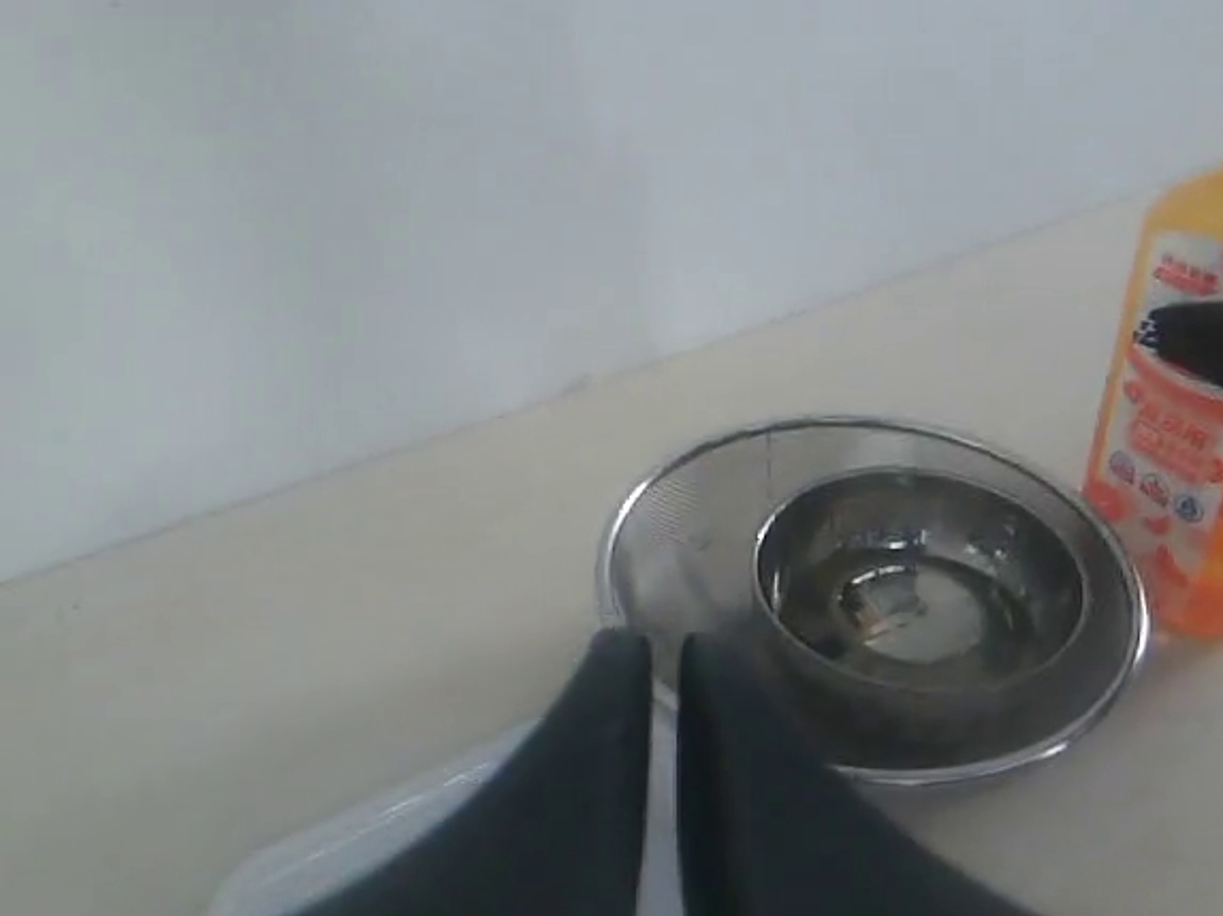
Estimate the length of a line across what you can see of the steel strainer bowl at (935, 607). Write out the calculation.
Physical size ~ 22.0 cm
Edges: (629, 492), (1120, 691)
Apparent size = sqrt((1120 - 629)**2 + (691 - 492)**2) = 530 px
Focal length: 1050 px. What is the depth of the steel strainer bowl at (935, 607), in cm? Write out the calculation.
Distance from the camera = focal length * physical size / apparent size = 1050 * 22.0 / 530 = 43.6 cm
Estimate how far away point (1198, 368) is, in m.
0.399
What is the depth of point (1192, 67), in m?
0.846
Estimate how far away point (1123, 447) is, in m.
0.457
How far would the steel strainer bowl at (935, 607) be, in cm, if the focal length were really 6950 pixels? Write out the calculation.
Distance from the camera = focal length * physical size / apparent size = 6950 * 22.0 / 530 = 288.5 cm
